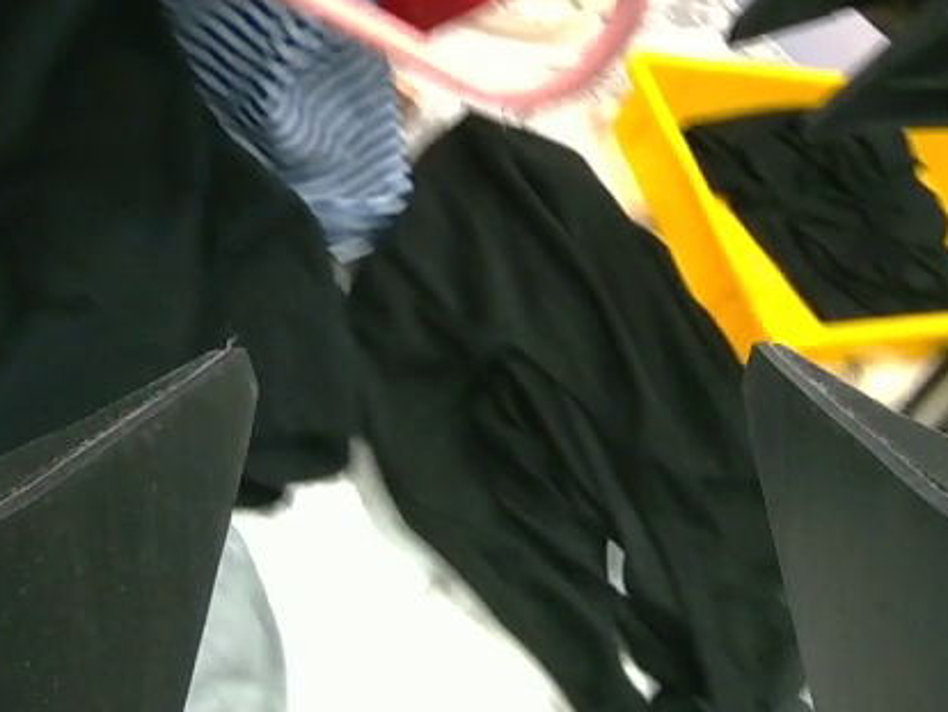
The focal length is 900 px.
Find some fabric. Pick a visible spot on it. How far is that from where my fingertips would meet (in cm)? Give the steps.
Where the fingertips would meet: at (492, 360), depth ~ 14.9 cm
Fabric: at (557, 408), depth ~ 45.9 cm
Ahead = object depth - fingertip depth = 45.9 - 14.9 = 31.0 cm
Right of the fingertips ~ 2.0 cm
Down from the fingertips ~ 6.4 cm
Total distance = sqrt(ahead**2 + right**2 + down**2) = sqrt(31.0**2 + 2.0**2 + 6.4**2) = 31.7 cm
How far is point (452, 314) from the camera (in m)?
0.47
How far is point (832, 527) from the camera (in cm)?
10.5
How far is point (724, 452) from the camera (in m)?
0.50
